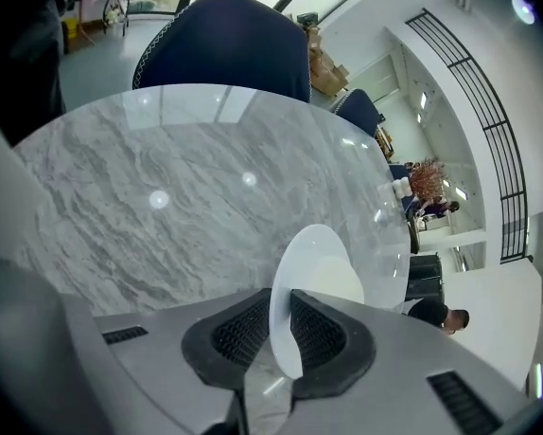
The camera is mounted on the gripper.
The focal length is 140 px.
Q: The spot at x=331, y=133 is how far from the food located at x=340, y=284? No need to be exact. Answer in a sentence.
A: The spot at x=331, y=133 lies at a distance from the food located at x=340, y=284 of about 287 mm.
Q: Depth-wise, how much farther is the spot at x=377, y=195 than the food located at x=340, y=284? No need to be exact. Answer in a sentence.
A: The distance from the camera to the spot at x=377, y=195 exceeds that to the food located at x=340, y=284 by 204 mm.
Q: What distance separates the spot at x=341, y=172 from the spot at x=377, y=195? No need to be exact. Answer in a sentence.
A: The segment joining the spot at x=341, y=172 and the spot at x=377, y=195 has a length of 211 mm.
